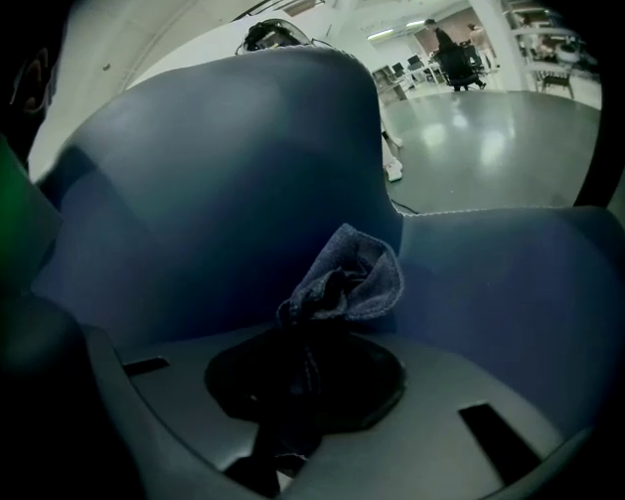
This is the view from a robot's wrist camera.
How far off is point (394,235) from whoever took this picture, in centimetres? 19.6
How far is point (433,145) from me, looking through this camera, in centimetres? 95.4
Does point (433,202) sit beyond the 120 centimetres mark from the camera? No
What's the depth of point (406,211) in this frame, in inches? 32.3
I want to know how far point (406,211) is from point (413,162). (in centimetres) 60.0
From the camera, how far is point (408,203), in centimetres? 83.9
